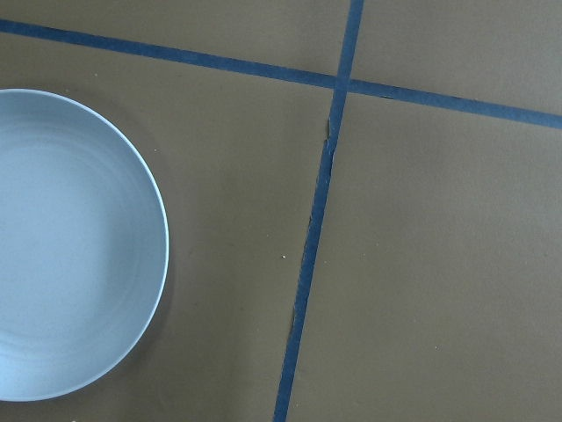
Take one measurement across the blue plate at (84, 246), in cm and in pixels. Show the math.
True size ≈ 20.6 cm
Edge pixels: (84, 106), (84, 385)
Size in the image = 385 − 106 = 279 px
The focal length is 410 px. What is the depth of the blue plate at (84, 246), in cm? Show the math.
Distance from the camera = focal length × true size / size in the image = 410 × 20.6 / 279 = 30.3 cm
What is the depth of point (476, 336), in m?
0.317
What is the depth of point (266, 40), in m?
0.318
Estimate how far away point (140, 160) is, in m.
0.303
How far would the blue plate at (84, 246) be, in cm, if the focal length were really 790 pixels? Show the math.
Distance from the camera = focal length × true size / size in the image = 790 × 20.6 / 279 = 58.3 cm
